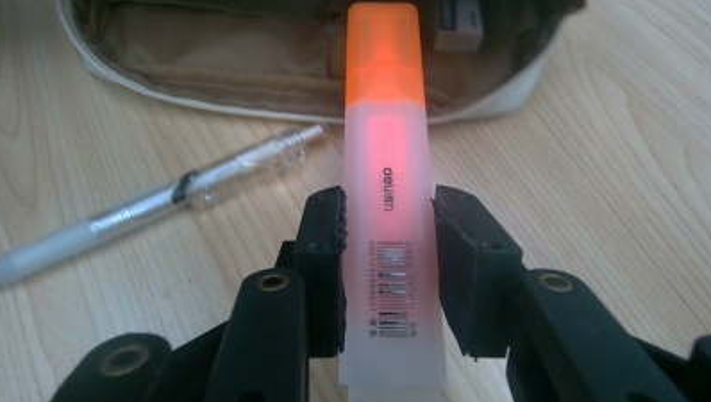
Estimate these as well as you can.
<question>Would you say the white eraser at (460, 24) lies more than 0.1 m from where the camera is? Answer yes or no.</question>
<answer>Yes</answer>
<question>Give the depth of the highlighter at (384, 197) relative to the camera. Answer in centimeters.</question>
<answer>~8.5 cm</answer>
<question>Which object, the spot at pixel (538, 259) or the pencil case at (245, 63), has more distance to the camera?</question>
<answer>The pencil case at (245, 63)</answer>
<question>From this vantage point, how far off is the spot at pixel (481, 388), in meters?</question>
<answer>~0.126 m</answer>
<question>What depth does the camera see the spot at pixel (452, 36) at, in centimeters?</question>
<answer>~15.5 cm</answer>
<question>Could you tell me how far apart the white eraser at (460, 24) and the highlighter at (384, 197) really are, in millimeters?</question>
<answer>~104 mm</answer>
